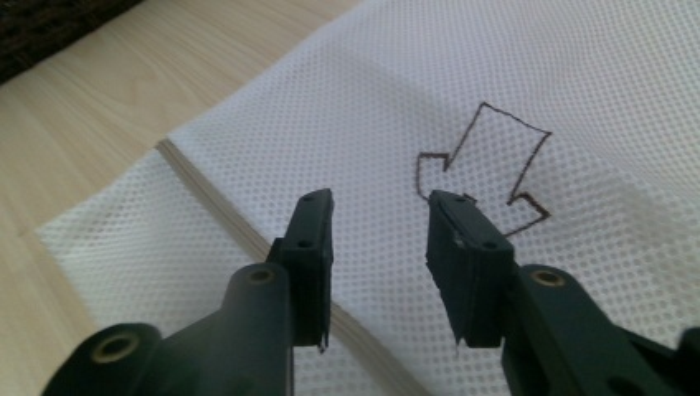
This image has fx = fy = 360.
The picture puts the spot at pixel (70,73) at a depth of 251 millimeters.
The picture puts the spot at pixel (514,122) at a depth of 176 millimeters.
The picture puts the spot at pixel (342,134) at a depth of 188 millimeters.
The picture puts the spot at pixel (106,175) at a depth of 197 millimeters.
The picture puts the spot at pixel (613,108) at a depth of 182 millimeters.
